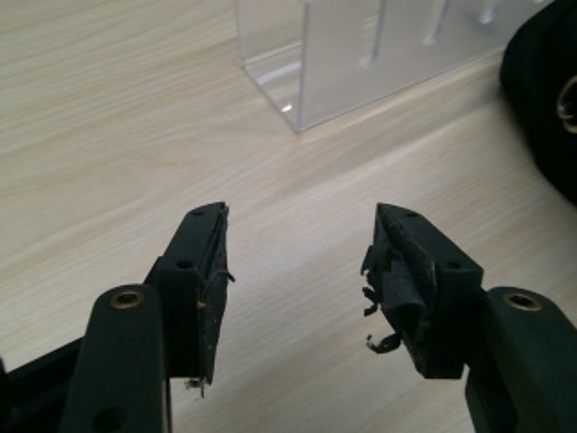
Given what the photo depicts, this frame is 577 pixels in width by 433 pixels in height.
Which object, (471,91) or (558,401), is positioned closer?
(558,401)

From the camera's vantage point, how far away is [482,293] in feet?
0.25

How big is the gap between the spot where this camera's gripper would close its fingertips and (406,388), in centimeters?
6.9

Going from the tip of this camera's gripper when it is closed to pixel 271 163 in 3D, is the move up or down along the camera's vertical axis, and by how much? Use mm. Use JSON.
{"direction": "up", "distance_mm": 33}

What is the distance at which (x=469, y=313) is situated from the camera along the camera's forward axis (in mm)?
77

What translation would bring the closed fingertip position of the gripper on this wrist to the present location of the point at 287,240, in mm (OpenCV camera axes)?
(-4, 3, 54)

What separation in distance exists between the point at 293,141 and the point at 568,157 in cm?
12.6

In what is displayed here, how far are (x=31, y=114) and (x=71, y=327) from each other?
0.13 m

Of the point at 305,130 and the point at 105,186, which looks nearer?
the point at 105,186

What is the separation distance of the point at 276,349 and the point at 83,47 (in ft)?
0.72

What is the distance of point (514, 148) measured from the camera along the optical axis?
20.0 centimetres

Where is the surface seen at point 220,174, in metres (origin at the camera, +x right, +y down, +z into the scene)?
(-0.033, -0.020, 0.187)

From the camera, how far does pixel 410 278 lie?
0.09 meters

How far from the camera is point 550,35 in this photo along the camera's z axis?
19.2 cm

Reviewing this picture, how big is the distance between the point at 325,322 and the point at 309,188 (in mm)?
63

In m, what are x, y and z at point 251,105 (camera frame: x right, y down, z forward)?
(-0.020, -0.061, 0.213)

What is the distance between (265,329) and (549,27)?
0.648 feet

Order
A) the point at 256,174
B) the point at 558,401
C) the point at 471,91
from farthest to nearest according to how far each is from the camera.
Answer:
the point at 471,91
the point at 256,174
the point at 558,401

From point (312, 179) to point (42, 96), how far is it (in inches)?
6.36

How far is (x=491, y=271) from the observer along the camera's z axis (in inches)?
6.42

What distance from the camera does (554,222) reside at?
177 millimetres

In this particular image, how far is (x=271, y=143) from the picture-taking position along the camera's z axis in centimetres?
19.8

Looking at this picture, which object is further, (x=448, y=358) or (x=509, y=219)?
(x=509, y=219)

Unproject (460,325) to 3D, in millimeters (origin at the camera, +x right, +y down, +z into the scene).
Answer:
(34, 21, 78)

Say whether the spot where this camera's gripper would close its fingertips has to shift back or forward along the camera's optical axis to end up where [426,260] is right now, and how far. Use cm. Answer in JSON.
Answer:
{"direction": "back", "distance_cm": 3.3}

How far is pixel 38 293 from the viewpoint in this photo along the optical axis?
15.1cm

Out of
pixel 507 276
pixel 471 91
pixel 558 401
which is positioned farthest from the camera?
pixel 471 91
